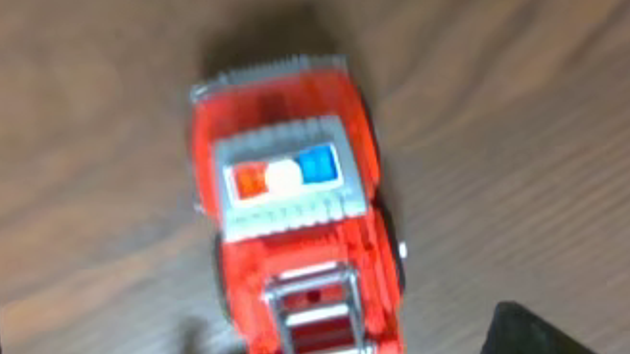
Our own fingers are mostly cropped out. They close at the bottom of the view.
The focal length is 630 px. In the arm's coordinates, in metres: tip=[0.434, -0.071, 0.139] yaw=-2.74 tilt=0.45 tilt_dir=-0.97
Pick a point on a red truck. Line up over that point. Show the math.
Red truck: pixel (283, 135)
Where the gripper would land: (260, 246)
Gap right in the picture ≈ 0.007 m
Gap up in the picture ≈ 0.031 m
Picture right, in the arm's axes = (cos(yaw), sin(yaw)) = (cos(-2.74), sin(-2.74)) = (-0.920, -0.391)
Picture up, in the arm's axes = (-sin(yaw), cos(yaw)) = (0.391, -0.920)
Move = gap right * picture right + gap up * picture up = 0.007 * (-0.920, -0.391) + 0.031 * (0.391, -0.920) = (0.006, -0.031) m
New position = tip + move = (0.434, -0.071) + (0.006, -0.031) = (0.440, -0.102) m
Length of the move = sqrt(0.006^2 + (-0.031)^2) = 0.032 m
Lined up before the move (within 0.02 m)? 0.032 >= 0.02, so no
